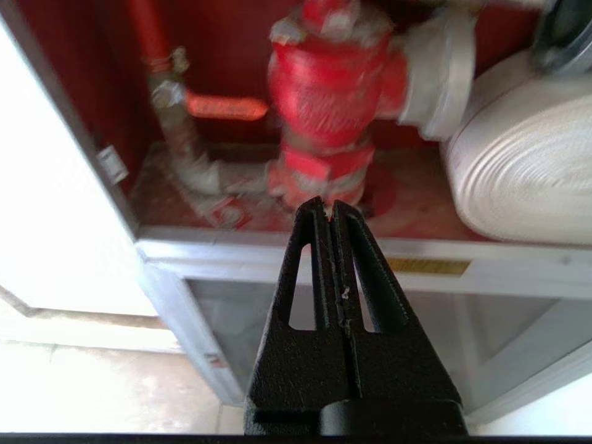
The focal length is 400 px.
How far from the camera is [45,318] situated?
1.21 meters

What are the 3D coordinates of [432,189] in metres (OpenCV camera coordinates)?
(0.162, -0.039, 0.478)

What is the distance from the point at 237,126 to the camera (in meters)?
0.49

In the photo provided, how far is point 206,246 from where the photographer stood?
0.43 meters

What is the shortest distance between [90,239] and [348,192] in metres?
0.66

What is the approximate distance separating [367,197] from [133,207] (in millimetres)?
271

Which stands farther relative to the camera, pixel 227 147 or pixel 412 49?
pixel 227 147

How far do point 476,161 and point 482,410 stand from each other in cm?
80.8

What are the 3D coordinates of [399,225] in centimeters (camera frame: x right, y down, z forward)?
(11.5, 0.3, 44.9)

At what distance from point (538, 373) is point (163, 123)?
2.387 feet

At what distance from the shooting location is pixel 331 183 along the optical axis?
408mm

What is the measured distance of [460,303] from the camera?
1.659ft

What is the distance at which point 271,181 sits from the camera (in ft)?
1.48

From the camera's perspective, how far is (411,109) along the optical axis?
336 mm

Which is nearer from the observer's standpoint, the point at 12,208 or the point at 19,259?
the point at 12,208

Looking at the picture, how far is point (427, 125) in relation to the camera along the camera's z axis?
0.35m

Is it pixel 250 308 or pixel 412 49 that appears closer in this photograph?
pixel 412 49

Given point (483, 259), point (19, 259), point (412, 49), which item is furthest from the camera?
point (19, 259)

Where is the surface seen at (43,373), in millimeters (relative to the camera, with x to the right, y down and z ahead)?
(-822, 492, 1290)

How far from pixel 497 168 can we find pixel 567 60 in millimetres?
98

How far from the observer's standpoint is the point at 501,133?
34.0cm

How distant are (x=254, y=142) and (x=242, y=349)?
378 millimetres

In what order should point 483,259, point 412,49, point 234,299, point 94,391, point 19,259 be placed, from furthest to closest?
point 94,391 → point 19,259 → point 234,299 → point 483,259 → point 412,49
